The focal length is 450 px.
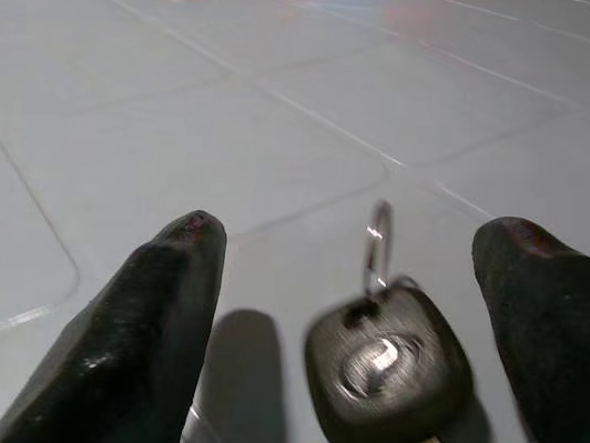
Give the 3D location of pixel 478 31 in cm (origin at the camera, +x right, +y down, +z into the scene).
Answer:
(12.8, -13.2, 30.6)

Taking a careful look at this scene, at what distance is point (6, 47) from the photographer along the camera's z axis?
0.26 metres

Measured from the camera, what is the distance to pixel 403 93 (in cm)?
22.4

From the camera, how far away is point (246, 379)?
10.6 centimetres

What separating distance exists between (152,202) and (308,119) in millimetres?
82

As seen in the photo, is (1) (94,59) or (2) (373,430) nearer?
(2) (373,430)

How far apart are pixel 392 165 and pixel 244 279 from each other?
7.9 centimetres

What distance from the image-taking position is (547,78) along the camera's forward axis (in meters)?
0.25

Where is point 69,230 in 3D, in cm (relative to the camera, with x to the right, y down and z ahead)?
(-7.1, 0.3, 14.4)

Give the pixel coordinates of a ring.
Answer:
[368,264]

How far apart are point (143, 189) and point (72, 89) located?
9.5 cm

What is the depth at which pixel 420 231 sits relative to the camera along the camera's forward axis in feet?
0.48

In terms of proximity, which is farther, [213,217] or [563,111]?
[563,111]

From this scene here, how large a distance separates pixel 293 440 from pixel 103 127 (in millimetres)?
153

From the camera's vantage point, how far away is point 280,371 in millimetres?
107

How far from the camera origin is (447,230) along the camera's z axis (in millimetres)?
146

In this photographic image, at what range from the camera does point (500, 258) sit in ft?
0.29

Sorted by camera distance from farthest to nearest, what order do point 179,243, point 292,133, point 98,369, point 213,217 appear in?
point 292,133, point 213,217, point 179,243, point 98,369
